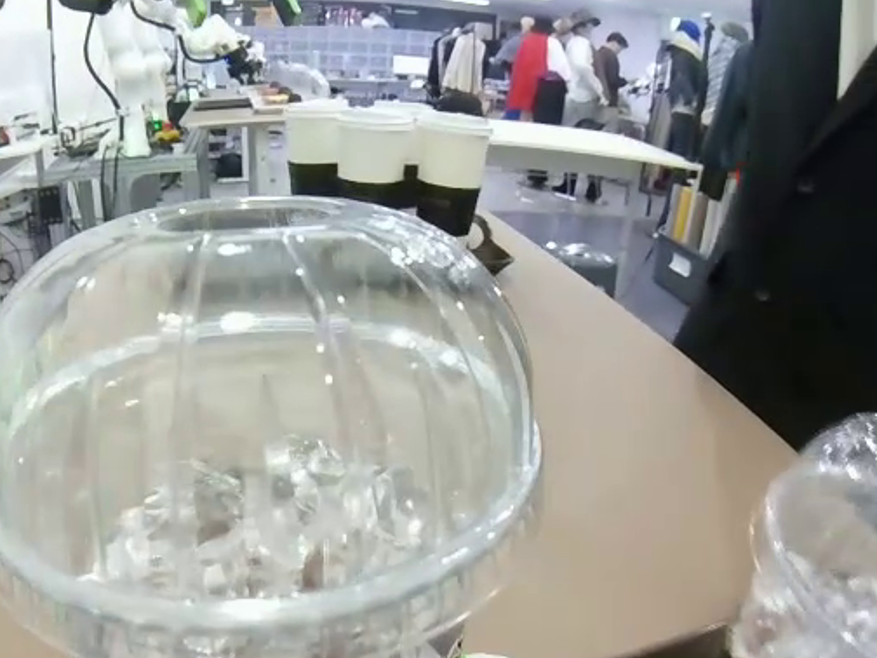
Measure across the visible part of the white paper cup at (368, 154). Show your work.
Actual span ≈ 7.6 cm
Edge pixels: (339, 148), (406, 162)
Span in pixels = √((406 - 339)² + (162 - 148)²) = 68 px
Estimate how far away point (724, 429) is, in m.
0.448
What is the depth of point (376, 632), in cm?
8.0
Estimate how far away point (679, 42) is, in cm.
332.2
